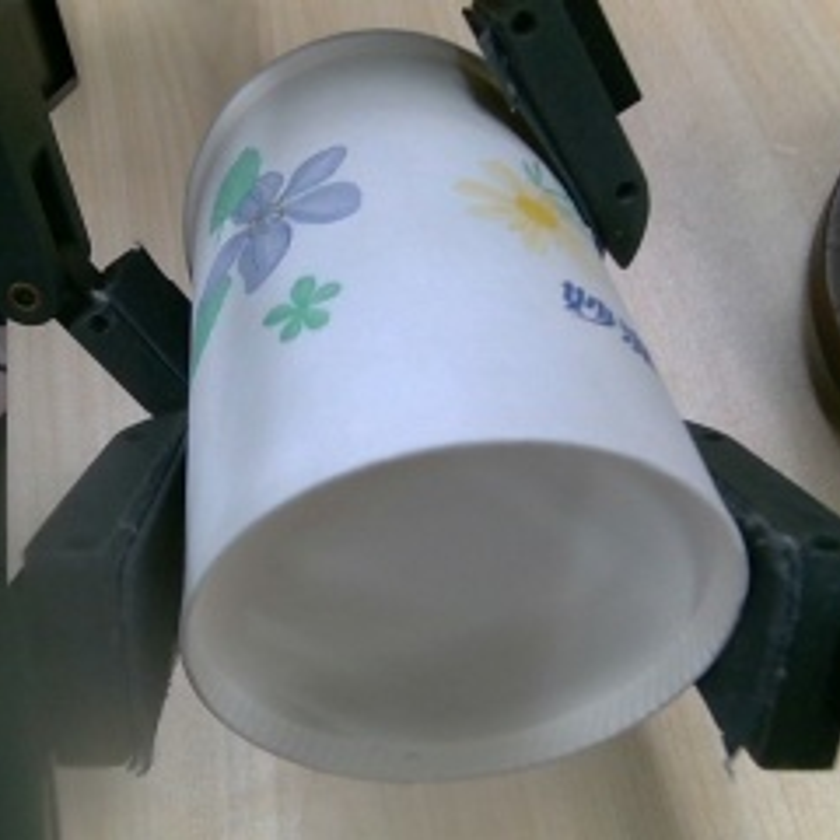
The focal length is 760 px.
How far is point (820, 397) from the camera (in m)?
0.141
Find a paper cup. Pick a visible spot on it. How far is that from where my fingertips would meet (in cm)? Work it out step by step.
Where the fingertips would meet: at (405, 463), depth ≈ 11.2 cm
Paper cup: at (467, 572), depth ≈ 6.2 cm
Ahead = object depth − fingertip depth = 6.2 − 11.2 = -5.0 cm
Right of the fingertips ≈ 0.1 cm
Down from the fingertips ≈ 0.6 cm
Straight-line distance = √(ahead² + right² + down²) = √((-5.0)² + 0.1² + 0.6²) = 5.0 cm
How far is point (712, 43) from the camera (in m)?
0.172
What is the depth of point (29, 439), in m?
0.187
